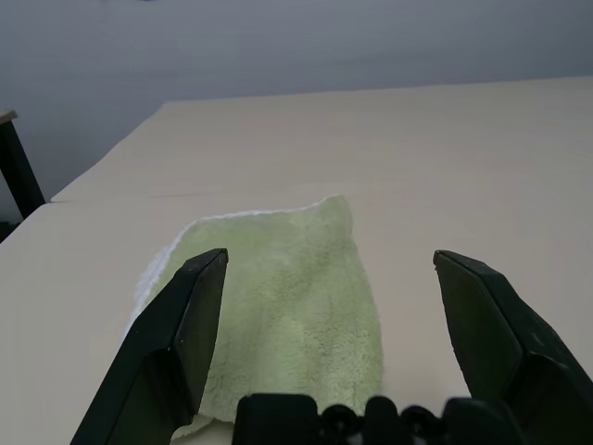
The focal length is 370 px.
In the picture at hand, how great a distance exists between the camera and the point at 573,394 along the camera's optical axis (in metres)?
0.067

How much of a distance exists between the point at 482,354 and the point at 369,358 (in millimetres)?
88

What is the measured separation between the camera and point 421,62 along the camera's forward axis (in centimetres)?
86.6

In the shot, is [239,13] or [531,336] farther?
[239,13]

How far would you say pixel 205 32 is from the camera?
0.849m

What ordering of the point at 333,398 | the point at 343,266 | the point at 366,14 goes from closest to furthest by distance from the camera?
1. the point at 333,398
2. the point at 343,266
3. the point at 366,14

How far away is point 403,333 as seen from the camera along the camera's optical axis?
230 millimetres

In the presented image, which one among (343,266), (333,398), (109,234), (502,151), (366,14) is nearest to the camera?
(333,398)

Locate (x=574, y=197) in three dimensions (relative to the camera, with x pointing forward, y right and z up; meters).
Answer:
(0.375, 0.287, 0.031)

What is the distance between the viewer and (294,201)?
1.284ft

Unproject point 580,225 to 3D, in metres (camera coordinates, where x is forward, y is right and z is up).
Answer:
(0.328, 0.257, 0.002)

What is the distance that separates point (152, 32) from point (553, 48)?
0.947 m

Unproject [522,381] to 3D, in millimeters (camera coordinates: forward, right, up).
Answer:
(76, 47, -32)

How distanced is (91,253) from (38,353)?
11.1cm

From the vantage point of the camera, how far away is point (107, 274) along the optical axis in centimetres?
29.5

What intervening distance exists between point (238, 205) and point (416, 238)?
184 millimetres

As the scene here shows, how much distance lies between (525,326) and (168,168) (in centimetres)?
48.1

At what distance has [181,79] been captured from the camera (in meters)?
0.906

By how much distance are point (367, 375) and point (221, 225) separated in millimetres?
126

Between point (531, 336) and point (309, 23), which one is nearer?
point (531, 336)

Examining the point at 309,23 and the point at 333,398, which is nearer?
the point at 333,398

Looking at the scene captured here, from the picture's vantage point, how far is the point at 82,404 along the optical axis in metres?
0.196

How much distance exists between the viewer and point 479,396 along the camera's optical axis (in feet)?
0.290
